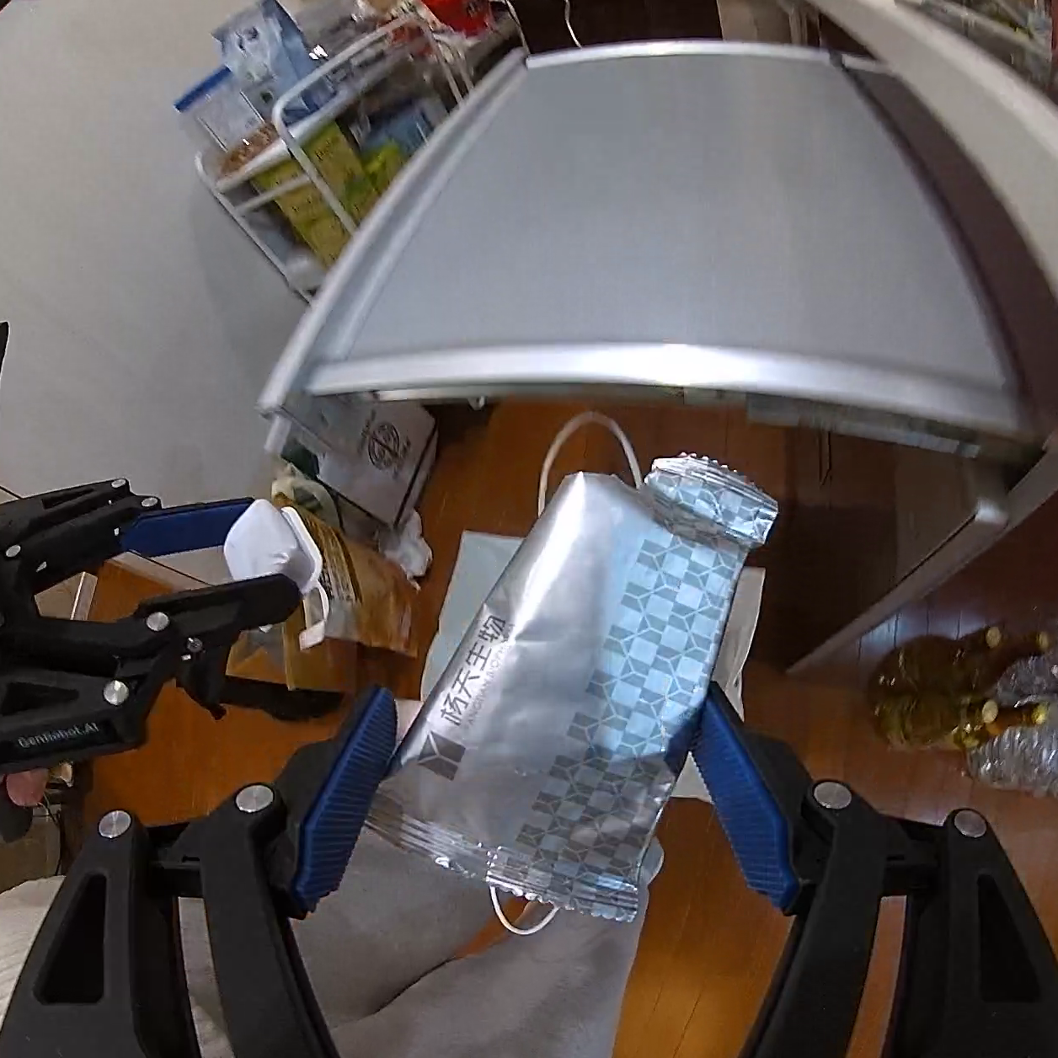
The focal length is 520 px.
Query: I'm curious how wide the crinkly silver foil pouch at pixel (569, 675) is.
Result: about 54 mm
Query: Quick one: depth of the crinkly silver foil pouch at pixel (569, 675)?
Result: about 108 mm
